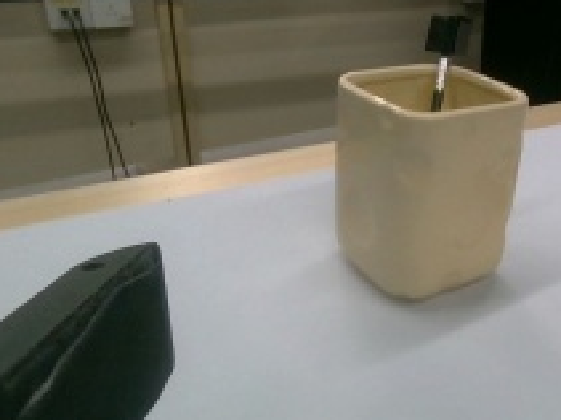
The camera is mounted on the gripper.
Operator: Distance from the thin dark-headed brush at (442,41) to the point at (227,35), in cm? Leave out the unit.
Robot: 126.7
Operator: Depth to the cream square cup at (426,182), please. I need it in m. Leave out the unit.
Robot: 0.267
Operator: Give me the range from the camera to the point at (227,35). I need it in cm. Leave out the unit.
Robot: 152.6
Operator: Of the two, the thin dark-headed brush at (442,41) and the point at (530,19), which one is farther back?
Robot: point at (530,19)
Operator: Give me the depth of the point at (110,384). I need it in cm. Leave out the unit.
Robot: 7.9
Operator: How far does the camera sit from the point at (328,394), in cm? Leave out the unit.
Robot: 25.5
